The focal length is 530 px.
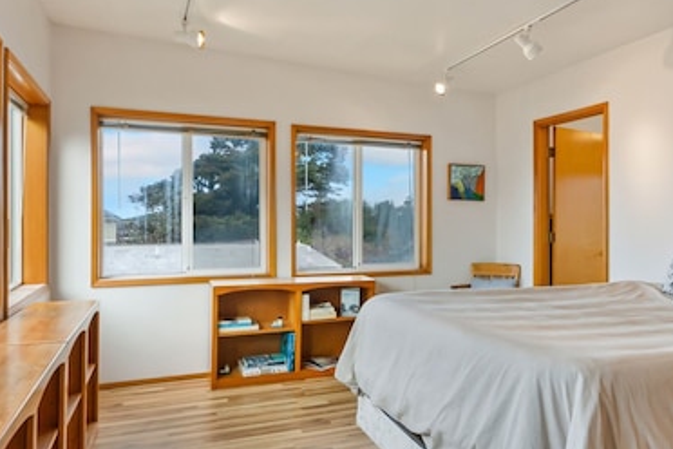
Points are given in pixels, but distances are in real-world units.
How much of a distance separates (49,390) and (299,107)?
2.90m

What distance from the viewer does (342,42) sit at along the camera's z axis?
156 inches

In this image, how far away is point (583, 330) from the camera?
1953mm

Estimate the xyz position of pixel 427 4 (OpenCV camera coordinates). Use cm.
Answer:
(57, -133, 319)

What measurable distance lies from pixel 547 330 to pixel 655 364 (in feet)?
1.83

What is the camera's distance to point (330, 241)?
480 cm

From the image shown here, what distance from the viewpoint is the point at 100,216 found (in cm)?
424

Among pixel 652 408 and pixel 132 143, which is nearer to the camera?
pixel 652 408

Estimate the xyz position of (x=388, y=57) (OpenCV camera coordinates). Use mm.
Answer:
(431, -1321, 4215)

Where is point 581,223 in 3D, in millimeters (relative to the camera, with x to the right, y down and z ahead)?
(2259, -10, 4585)

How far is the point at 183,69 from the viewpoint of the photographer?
4.31 meters

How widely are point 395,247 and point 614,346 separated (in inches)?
133

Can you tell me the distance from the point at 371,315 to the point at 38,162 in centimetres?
253

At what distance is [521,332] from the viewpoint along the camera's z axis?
1.92 metres

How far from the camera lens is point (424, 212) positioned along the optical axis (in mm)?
4968

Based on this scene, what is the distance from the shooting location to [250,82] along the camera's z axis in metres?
4.46

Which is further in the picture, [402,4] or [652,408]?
[402,4]

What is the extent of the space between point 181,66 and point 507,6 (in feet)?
8.10

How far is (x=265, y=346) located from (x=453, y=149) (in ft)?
8.07

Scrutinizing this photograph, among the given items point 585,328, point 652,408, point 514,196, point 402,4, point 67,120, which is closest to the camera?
point 652,408

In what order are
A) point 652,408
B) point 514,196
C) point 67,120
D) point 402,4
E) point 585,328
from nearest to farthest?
point 652,408
point 585,328
point 402,4
point 67,120
point 514,196

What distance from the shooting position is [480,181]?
16.7 feet
